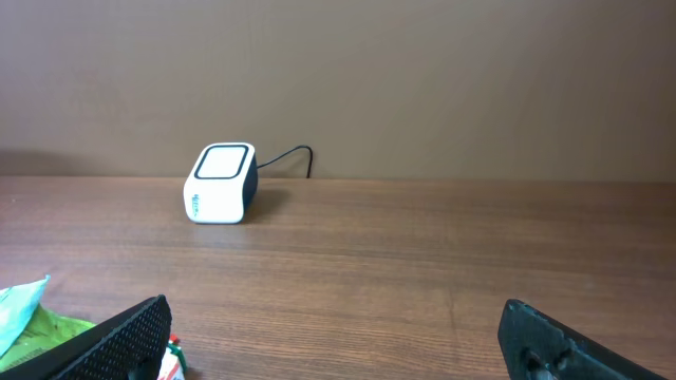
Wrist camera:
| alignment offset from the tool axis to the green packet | 0.258 m to the left and 0.171 m down |
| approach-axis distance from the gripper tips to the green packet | 0.152 m |
